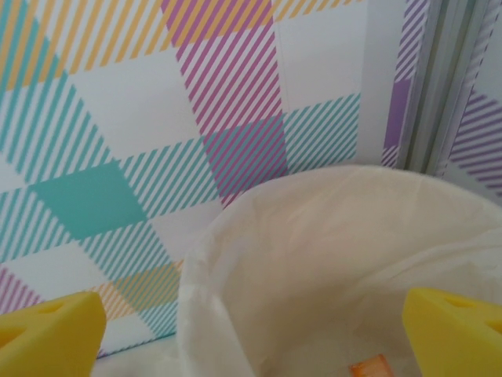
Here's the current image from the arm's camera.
Left of the end effector or right of it, where's the bin at (296, 279)?
right
Going 49 cm along the direction the fingers point: short of the bin at (296, 279) still?
no
